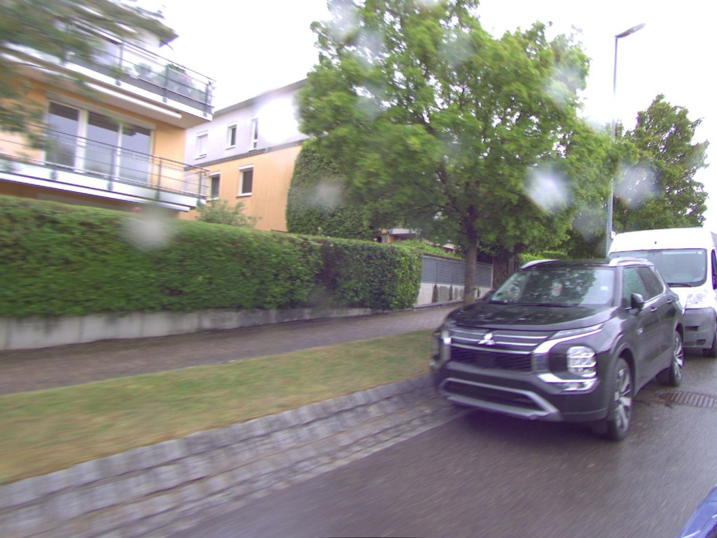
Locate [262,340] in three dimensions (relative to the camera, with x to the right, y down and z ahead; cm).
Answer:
(-189, 135, 887)

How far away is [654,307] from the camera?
16.6 ft

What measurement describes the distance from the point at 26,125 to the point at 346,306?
941cm

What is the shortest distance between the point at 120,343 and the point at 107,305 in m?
0.70

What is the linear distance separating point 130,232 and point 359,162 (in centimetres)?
448

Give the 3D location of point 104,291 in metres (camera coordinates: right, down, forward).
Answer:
(-4.34, 0.36, 7.78)

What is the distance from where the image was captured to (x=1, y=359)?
679 centimetres

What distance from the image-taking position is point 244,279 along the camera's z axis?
9564 millimetres

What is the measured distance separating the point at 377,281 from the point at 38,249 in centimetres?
782

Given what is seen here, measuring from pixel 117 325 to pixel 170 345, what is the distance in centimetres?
122

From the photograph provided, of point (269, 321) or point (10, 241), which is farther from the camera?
point (269, 321)

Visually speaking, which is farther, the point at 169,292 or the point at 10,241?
the point at 169,292

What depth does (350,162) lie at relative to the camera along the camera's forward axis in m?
6.48

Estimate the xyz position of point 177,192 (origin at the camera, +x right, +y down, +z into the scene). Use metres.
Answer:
(-6.32, -2.59, 15.73)

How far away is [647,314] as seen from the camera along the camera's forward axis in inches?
187

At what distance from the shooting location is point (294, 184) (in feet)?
56.6

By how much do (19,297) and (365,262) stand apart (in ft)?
24.7

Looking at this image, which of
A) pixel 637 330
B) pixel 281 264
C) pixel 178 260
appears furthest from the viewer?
pixel 281 264

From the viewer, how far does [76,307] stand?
761 cm

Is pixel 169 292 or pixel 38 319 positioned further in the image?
pixel 169 292

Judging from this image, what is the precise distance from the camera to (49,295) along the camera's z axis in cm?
725

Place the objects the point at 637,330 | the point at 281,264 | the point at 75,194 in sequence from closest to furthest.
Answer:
the point at 637,330, the point at 281,264, the point at 75,194

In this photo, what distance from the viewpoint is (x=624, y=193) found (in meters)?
14.1
